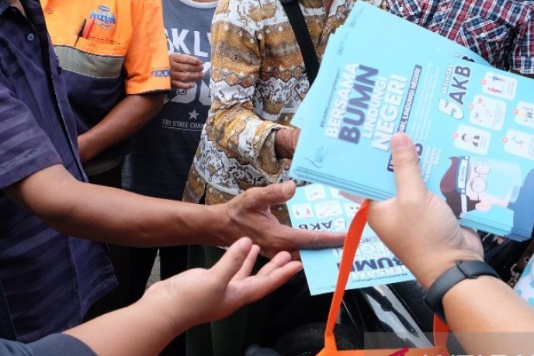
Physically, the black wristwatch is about 7 cm in length.
